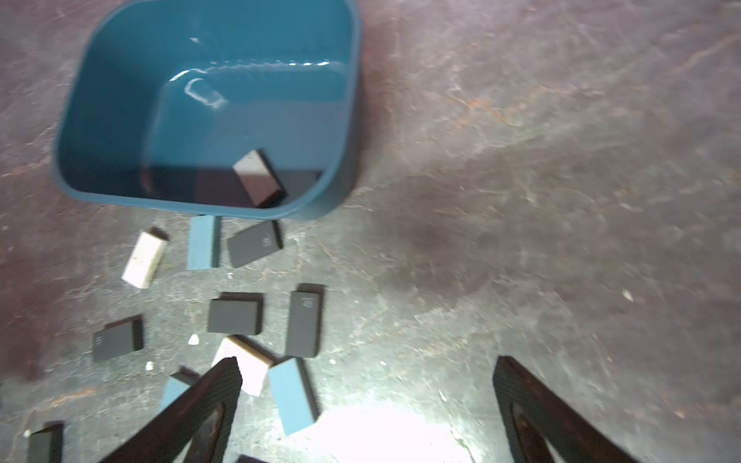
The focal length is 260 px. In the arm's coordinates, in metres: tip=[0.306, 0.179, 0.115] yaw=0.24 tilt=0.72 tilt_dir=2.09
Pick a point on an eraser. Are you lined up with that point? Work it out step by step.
Eraser: pixel (148, 251)
Spot straight below the gripper: (399, 332)
Error right in the picture ≈ -0.228 m
Error up in the picture ≈ 0.058 m
Picture right, in the arm's axes = (cos(yaw), sin(yaw)) = (cos(0.24), sin(0.24)) = (0.971, 0.238)
Picture up, in the arm's axes = (-sin(yaw), cos(yaw)) = (-0.238, 0.971)
Move = error right · picture right + error up · picture up = -0.228 · (0.971, 0.238) + 0.058 · (-0.238, 0.971) = (-0.235, 0.002) m
Goal = tip + move = (0.306, 0.179) + (-0.235, 0.002) = (0.071, 0.181) m
Distance to move = √((-0.235)² + 0.002²) = 0.235 m
Lined up (within 0.02 m)? 0.235 ≥ 0.02, so no
